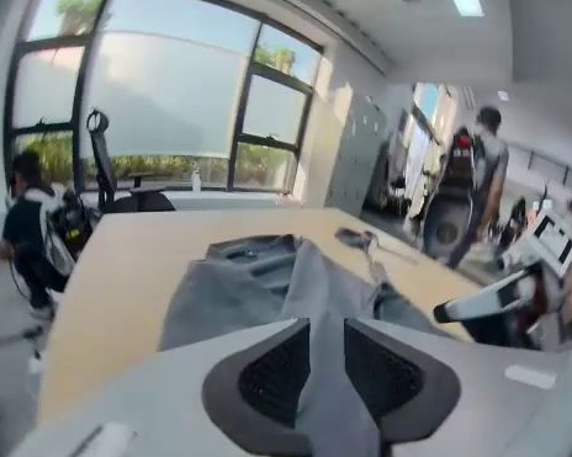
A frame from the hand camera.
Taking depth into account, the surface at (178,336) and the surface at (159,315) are 0.07m apart.
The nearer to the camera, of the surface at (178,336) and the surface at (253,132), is the surface at (178,336).
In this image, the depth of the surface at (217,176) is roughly 2.18m.
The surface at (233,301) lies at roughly 0.29m from the camera.
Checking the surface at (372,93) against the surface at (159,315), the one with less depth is the surface at (159,315).
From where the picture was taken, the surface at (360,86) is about 2.15m away.
